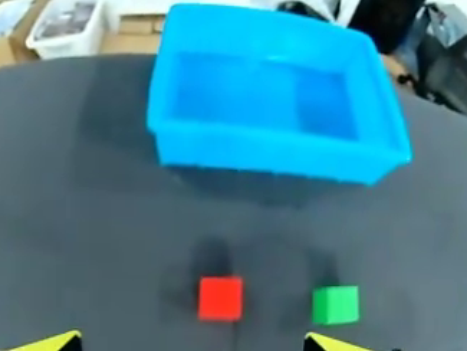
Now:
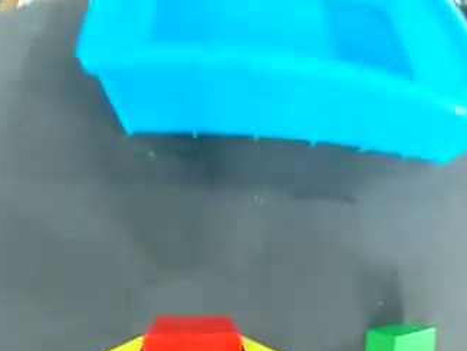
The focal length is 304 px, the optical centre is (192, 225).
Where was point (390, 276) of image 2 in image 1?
[328, 258]
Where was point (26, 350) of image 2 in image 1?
[86, 301]
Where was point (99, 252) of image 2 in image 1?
[143, 236]
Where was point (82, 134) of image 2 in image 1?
[131, 163]
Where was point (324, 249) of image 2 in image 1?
[281, 238]
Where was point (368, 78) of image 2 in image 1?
[300, 137]
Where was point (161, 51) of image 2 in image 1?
[192, 124]
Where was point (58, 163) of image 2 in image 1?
[114, 180]
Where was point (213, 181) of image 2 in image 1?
[213, 196]
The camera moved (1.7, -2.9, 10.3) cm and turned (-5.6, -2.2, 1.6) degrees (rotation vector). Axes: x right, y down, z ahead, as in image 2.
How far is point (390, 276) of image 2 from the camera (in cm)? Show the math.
Match in image 1: (328, 258)
Lens distortion: too large to triangulate
Estimated depth ≈ 15.0 cm
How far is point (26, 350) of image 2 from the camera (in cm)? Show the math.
Match in image 1: (86, 301)
Lens distortion: too large to triangulate
Estimated depth ≈ 14.6 cm
